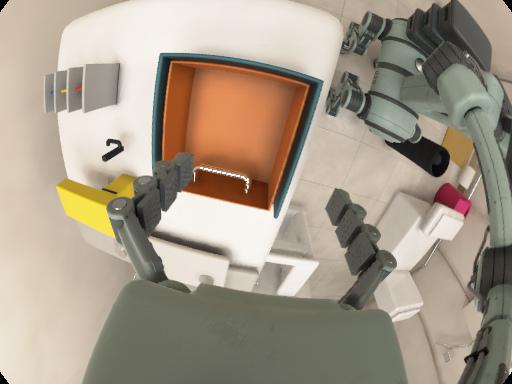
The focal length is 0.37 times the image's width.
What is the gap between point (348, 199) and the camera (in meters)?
0.133

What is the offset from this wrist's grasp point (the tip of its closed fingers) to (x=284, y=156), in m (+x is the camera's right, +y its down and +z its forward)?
(0.036, -0.045, 0.123)

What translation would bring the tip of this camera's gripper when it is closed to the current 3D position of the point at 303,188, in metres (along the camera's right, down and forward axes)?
(0.348, -0.019, 1.228)

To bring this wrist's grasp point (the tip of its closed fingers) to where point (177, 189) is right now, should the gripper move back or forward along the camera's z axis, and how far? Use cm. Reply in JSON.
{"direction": "back", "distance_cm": 2.1}

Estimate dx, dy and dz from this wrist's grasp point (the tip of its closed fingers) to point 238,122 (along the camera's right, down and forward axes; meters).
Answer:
(-0.039, -0.121, 0.182)

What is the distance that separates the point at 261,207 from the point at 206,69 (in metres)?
0.266

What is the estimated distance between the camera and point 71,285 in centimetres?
61.1

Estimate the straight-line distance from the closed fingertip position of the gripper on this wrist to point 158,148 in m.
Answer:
0.205

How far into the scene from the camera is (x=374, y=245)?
0.307 ft

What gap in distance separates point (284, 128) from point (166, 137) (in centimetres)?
20.6

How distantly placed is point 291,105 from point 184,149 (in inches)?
8.84

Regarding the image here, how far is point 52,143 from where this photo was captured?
45.1 centimetres

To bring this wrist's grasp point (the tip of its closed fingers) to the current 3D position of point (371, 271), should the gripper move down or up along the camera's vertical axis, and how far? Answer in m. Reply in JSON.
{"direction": "down", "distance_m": 0.047}

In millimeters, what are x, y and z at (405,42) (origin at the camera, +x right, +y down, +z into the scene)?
(554, -554, 378)

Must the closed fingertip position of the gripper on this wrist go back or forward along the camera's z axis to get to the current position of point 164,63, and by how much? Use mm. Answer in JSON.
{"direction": "forward", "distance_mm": 44}

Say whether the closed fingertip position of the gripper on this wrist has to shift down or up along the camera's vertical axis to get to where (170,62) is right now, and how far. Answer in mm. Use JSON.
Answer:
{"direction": "up", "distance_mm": 170}

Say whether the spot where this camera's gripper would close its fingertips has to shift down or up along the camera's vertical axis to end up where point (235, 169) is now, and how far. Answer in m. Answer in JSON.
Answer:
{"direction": "up", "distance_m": 0.038}

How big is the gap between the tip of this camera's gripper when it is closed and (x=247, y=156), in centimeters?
22.6

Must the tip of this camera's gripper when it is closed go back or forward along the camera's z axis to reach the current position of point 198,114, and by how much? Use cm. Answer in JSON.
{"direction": "forward", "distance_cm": 17.6}

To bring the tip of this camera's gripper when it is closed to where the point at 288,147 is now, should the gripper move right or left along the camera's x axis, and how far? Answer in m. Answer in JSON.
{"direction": "right", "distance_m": 0.039}
